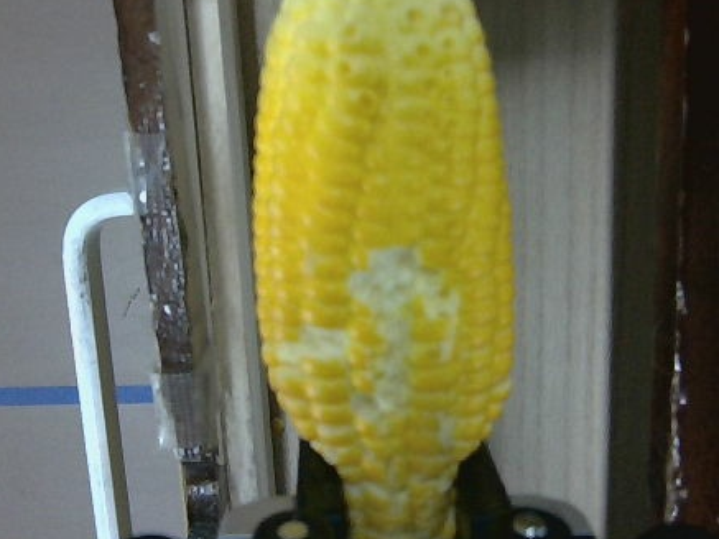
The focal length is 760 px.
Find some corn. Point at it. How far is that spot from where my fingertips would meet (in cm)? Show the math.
Where the fingertips would meet: at (387, 465), depth ≈ 16.0 cm
Corn: at (384, 271), depth ≈ 11.7 cm
Forward = object depth - fingertip depth = 11.7 - 16.0 = -4.3 cm
Right of the fingertips ≈ -0.4 cm
Down from the fingertips ≈ -4.5 cm
Total distance = √(forward² + right² + down²) = √((-4.3)² + (-0.4)² + (-4.5)²) = 6.2 cm
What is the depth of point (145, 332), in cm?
39.3
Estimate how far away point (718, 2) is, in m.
0.16
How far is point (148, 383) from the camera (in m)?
0.40
